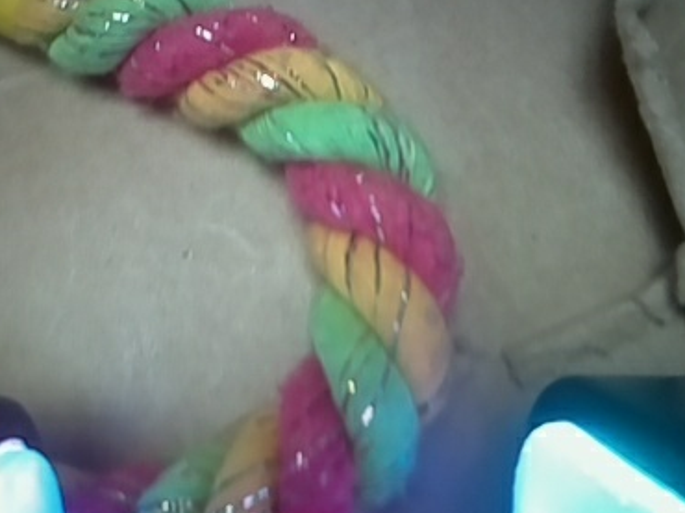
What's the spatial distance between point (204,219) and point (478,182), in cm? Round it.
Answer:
approx. 4 centimeters
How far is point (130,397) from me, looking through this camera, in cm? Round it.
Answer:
approx. 8 centimeters
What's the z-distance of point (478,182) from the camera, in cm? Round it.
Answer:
approx. 9 centimeters
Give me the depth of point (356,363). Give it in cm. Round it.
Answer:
approx. 7 centimeters
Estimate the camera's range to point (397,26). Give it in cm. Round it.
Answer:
approx. 9 centimeters
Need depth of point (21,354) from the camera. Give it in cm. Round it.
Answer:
approx. 8 centimeters
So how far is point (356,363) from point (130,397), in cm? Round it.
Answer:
approx. 3 centimeters
